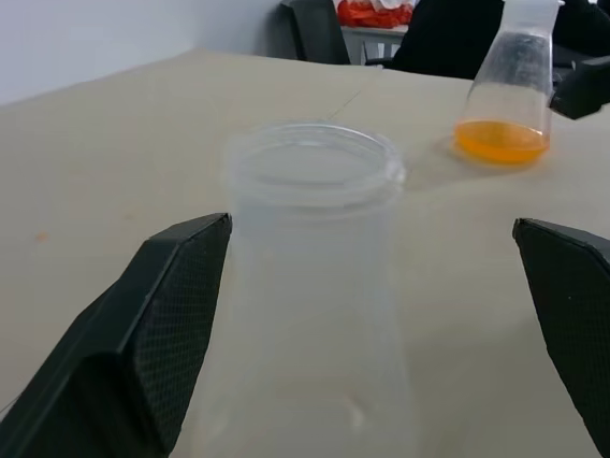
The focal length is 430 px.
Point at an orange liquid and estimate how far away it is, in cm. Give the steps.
Position in the image: (492, 142)
Opposite edges: (455, 142), (548, 142)
Size in pixels = 548 - 455 = 93 px
Actual size: about 8.7 cm
Distance from the camera = focal length * actual size / size in pixels = 430 * 8.7 / 93 = 40.2 cm
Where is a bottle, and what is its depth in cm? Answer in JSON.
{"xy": [505, 124], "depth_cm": 39.4}
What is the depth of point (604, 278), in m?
0.07
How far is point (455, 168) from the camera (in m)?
0.43
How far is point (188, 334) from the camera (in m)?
0.07
